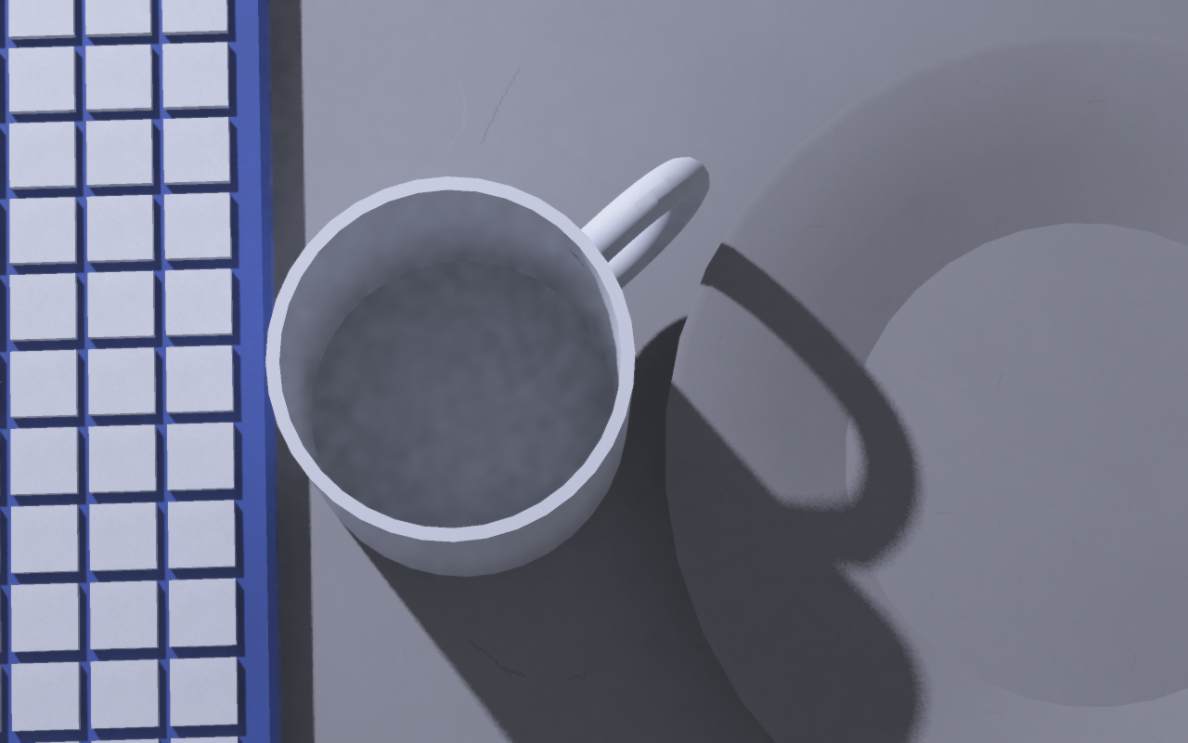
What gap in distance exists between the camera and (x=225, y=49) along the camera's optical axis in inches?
31.10

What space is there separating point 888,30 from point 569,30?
8.1 cm

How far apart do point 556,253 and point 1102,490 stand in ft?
0.50

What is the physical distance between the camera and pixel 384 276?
2.580 ft

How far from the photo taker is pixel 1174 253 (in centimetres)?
79.7

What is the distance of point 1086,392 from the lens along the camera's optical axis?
0.79 m

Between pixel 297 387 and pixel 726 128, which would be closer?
pixel 297 387

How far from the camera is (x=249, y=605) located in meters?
0.77

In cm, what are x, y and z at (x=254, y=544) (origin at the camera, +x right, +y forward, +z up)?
(-8.2, 77.5, -4.2)

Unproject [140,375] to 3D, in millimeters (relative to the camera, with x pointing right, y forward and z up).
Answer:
(-111, 778, -1)

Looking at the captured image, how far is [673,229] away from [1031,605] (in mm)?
128

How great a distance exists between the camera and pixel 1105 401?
31.17 inches

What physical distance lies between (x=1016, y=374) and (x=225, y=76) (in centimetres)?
21.0

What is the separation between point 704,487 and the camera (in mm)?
775

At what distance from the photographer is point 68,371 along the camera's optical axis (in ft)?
2.55
